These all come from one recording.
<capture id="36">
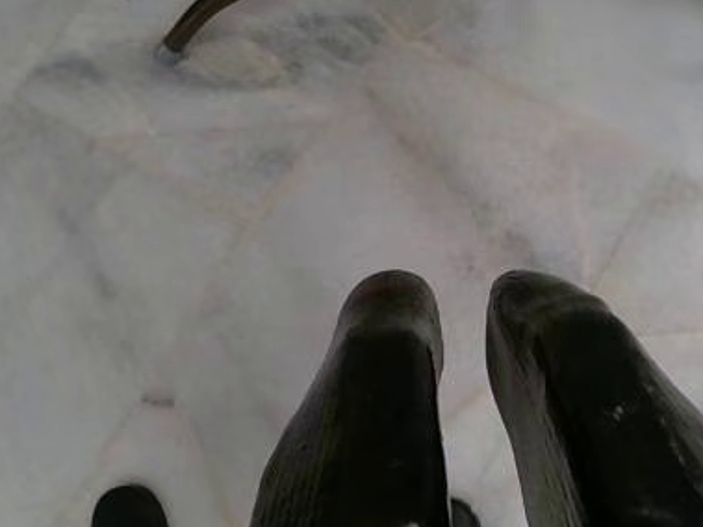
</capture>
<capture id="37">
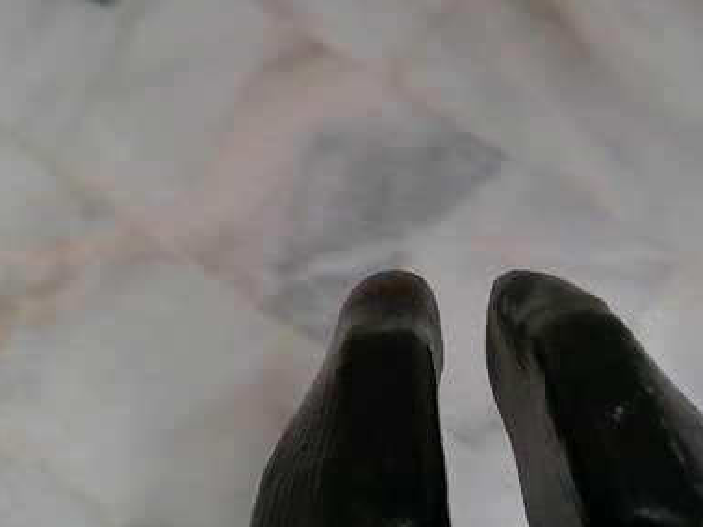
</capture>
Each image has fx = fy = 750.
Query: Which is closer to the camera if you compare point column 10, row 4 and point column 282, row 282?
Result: Point column 282, row 282 is the nearer one.
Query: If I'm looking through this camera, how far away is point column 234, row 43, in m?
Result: 0.787 metres or so.
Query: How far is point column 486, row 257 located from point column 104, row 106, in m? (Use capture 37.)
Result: I'd say 0.430 metres.
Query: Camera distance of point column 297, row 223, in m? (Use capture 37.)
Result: Estimated at 0.716 metres.
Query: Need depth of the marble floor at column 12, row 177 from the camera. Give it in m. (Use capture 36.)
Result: Around 0.797 metres.
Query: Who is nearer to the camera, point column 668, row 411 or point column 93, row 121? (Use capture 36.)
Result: Point column 668, row 411.
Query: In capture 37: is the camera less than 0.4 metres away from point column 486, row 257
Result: no
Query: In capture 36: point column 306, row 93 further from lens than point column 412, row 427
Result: yes
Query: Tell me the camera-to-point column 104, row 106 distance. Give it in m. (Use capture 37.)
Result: 0.795 metres or so.
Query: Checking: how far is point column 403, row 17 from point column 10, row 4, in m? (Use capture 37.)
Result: approx 0.436 metres
